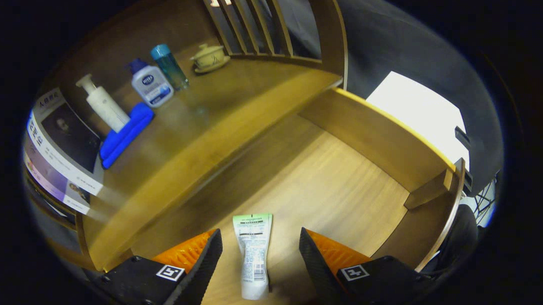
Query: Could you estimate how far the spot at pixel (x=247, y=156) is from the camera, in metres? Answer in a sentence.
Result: The photo places the spot at pixel (x=247, y=156) at a depth of 0.285 metres.
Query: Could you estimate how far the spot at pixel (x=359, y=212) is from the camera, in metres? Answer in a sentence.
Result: The photo places the spot at pixel (x=359, y=212) at a depth of 0.191 metres.
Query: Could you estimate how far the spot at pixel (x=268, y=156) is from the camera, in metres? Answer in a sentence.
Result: The photo places the spot at pixel (x=268, y=156) at a depth of 0.278 metres.
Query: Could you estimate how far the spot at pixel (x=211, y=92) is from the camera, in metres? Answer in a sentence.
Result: The photo places the spot at pixel (x=211, y=92) at a depth of 0.233 metres.
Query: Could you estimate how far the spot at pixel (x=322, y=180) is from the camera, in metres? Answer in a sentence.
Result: The photo places the spot at pixel (x=322, y=180) at a depth of 0.234 metres.
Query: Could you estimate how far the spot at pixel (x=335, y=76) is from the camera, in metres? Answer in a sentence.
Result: The photo places the spot at pixel (x=335, y=76) at a depth of 0.202 metres.
